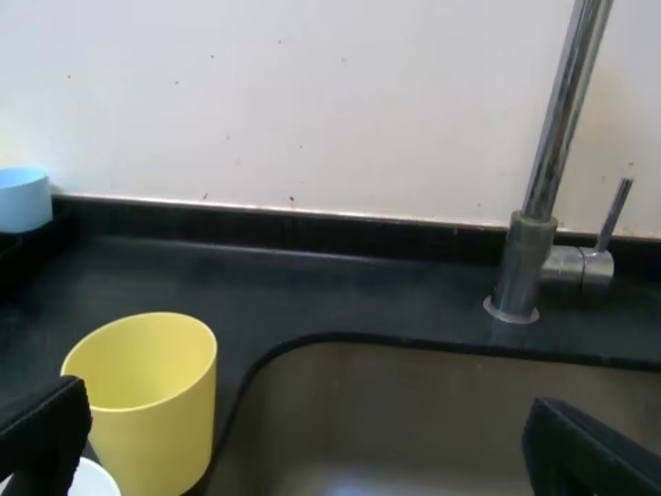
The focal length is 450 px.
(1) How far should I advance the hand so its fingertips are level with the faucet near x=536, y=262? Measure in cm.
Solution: 25cm.
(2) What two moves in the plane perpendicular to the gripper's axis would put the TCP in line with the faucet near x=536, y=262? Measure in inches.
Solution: 7in right / 4in down.
